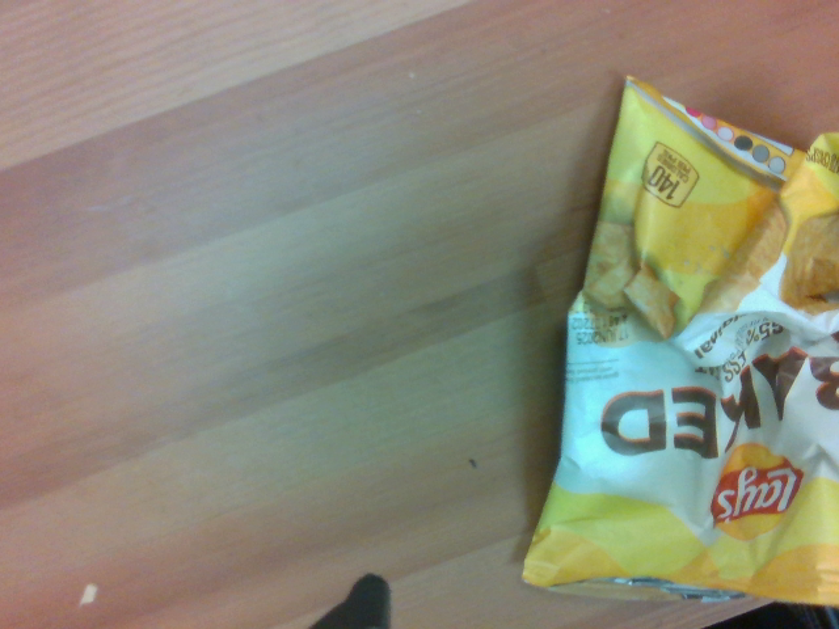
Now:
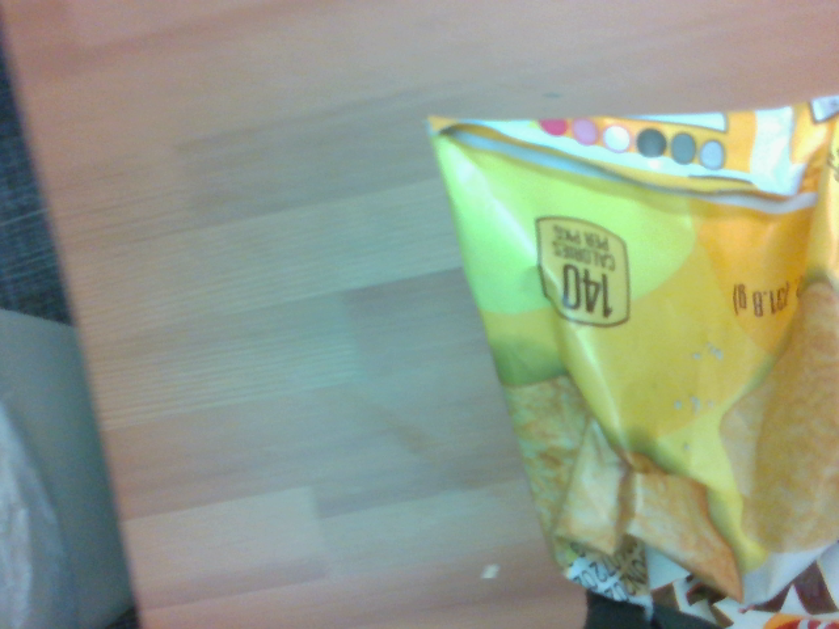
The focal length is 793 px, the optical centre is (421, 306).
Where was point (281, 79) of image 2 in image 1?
out of view
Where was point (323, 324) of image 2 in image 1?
out of view
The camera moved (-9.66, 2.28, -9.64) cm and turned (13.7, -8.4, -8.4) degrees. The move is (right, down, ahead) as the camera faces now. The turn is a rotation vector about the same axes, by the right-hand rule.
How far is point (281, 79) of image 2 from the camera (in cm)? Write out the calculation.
In image 1: out of view, so can't triangulate
Depth by eye ≈ 45.1 cm
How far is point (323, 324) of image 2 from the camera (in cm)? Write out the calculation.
In image 1: out of view, so can't triangulate
Depth by eye ≈ 45.6 cm
